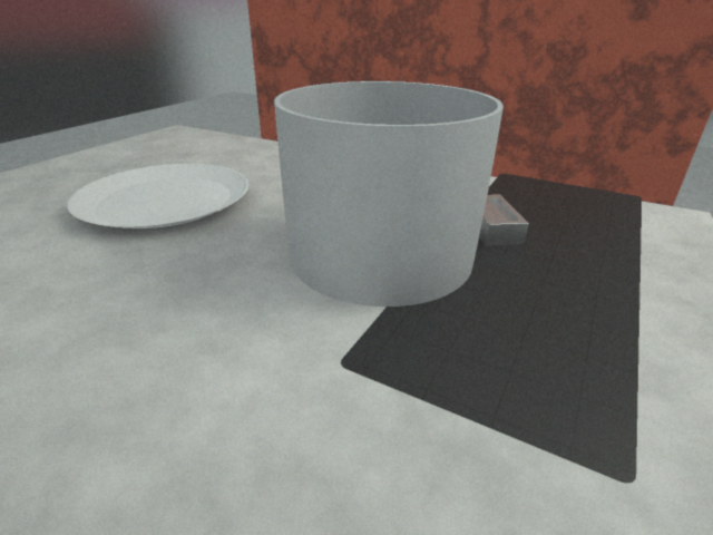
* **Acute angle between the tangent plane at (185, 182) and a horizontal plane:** 2°
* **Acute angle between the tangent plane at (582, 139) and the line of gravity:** 0°
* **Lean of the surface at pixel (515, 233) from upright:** 0°
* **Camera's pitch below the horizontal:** 31°
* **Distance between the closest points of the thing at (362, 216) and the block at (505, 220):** 2.4 cm
